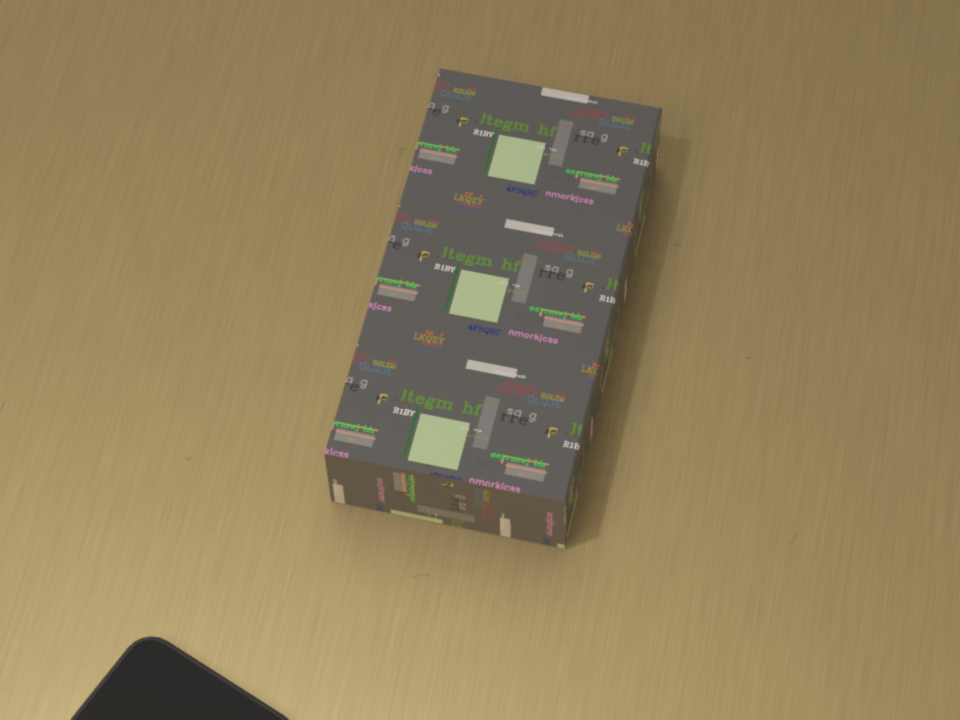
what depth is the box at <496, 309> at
0.944 m from the camera.
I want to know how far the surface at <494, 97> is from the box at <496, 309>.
Roughly 0.096 m.
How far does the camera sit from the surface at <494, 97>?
Depth: 0.992 m.
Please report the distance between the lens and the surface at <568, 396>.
0.925 m, roughly.
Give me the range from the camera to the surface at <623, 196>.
That's 0.968 m.
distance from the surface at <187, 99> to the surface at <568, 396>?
The distance is about 0.225 m.
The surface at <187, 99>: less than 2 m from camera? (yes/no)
yes
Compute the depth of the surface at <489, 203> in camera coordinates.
I'd estimate 0.968 m.
